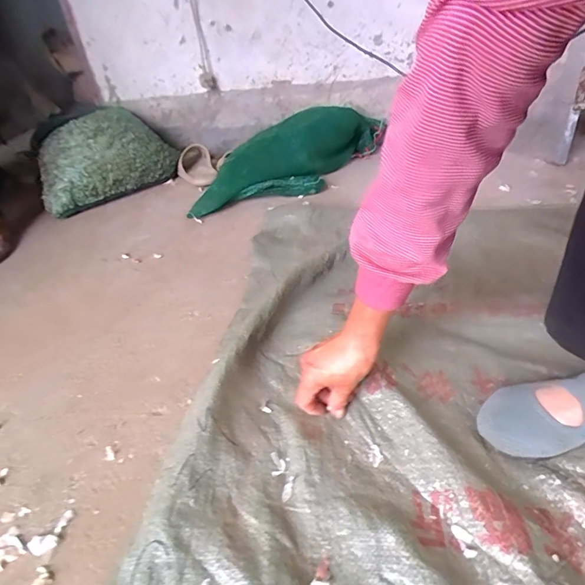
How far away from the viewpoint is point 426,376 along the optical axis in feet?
1.810

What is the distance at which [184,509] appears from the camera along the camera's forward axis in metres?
0.413

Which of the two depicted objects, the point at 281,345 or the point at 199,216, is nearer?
the point at 281,345

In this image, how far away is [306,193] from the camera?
109.2 centimetres

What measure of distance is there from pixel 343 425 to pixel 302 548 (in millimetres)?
148

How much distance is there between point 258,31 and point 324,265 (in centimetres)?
92.2

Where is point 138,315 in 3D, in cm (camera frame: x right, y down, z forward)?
(-28.3, 4.3, 71.8)

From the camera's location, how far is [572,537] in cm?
38.4

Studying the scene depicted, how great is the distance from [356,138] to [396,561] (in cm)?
117.1

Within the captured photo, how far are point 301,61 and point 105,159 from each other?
684 mm

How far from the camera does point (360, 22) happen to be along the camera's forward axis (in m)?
1.187

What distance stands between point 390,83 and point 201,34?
0.635m

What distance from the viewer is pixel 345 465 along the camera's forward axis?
45.3 centimetres

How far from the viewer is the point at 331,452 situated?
1.537 feet

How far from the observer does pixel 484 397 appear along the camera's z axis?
1.698 feet

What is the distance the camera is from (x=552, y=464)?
0.442 metres

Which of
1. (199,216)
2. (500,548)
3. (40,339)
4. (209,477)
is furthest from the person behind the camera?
(199,216)

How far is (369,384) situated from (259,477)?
184 mm

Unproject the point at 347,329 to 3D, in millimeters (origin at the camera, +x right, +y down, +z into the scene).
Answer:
(64, 43, 453)

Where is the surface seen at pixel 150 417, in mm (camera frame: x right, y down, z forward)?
(-195, 172, 538)

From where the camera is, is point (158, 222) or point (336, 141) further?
point (336, 141)

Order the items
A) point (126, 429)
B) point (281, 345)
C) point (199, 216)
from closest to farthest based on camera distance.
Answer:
point (126, 429) → point (281, 345) → point (199, 216)

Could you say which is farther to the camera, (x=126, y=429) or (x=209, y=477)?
(x=126, y=429)
